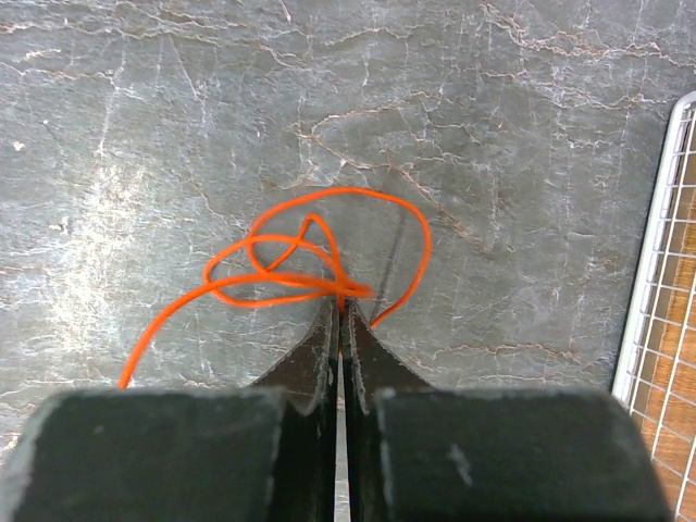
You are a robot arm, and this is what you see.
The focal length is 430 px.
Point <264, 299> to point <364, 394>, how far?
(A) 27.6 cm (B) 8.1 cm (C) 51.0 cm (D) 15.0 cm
(B) 8.1 cm
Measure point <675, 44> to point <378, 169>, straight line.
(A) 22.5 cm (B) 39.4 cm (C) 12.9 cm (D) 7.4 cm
(C) 12.9 cm
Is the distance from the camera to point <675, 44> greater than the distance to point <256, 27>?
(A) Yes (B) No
(A) Yes
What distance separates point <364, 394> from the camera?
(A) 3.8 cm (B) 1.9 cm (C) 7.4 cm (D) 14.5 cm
(C) 7.4 cm
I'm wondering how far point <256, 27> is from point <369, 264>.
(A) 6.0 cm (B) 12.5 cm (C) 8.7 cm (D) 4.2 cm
(C) 8.7 cm
